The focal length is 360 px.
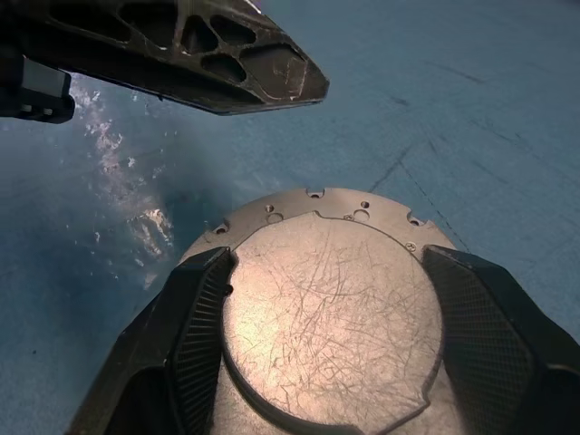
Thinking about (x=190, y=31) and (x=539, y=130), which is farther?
(x=539, y=130)

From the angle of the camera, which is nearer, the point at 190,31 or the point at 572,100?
the point at 190,31

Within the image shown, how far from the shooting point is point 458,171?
186 mm

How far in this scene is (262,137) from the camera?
192 millimetres

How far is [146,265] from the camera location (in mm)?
141

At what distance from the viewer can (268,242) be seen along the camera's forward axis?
0.10m

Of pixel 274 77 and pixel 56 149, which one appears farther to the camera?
pixel 56 149

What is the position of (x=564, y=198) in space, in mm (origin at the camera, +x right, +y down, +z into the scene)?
(141, -10, 179)

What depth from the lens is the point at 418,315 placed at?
0.285ft

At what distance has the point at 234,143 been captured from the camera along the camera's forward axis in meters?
0.19

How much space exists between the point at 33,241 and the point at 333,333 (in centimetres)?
13.0

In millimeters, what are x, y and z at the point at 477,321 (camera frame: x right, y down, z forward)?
(41, 22, 75)

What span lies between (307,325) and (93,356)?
0.260 ft

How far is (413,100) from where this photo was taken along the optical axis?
0.22 metres

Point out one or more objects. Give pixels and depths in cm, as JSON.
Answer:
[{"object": "motor housing", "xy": [330, 307], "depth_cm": 8.8}]

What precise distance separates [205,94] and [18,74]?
4.4 centimetres

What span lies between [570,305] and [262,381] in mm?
136

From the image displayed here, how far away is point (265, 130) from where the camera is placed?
196 mm
